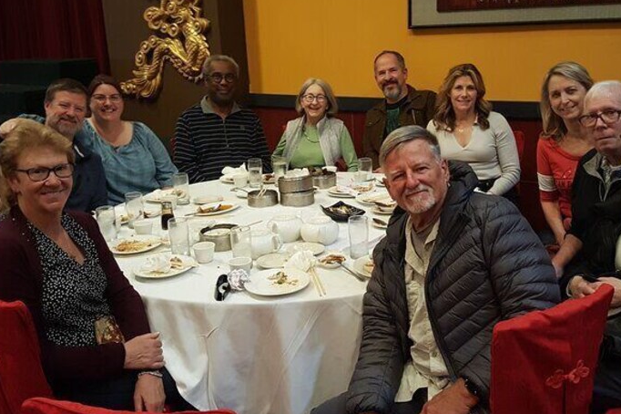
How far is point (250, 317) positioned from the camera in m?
1.69

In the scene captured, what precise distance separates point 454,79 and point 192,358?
2.17 m

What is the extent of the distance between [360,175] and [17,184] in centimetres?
167

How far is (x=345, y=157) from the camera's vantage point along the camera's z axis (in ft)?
11.8

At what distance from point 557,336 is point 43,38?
19.5ft

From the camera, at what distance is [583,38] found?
3.41 meters

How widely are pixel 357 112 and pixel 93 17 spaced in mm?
2811

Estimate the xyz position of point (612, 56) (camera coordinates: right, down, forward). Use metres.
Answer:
(1.72, -0.85, 3.36)

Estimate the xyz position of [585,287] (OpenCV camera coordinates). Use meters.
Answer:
(0.82, 0.24, 1.77)

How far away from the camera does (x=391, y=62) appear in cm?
356

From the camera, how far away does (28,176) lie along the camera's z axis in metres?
1.61

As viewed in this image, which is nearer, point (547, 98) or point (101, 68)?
point (547, 98)

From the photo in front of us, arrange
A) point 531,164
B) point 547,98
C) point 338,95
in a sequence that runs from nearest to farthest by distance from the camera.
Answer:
point 547,98 < point 531,164 < point 338,95

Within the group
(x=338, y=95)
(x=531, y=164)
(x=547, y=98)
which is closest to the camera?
(x=547, y=98)

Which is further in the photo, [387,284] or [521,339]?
[387,284]

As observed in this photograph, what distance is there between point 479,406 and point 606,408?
0.40 metres

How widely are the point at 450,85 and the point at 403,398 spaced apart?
2064 mm

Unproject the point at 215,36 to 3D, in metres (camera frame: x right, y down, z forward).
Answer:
(-0.72, -1.29, 4.42)

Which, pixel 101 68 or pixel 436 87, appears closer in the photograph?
pixel 436 87

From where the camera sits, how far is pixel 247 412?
1773 mm

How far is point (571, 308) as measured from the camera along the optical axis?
1.17m

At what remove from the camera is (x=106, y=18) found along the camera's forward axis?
193 inches

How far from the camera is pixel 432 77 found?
3946 millimetres
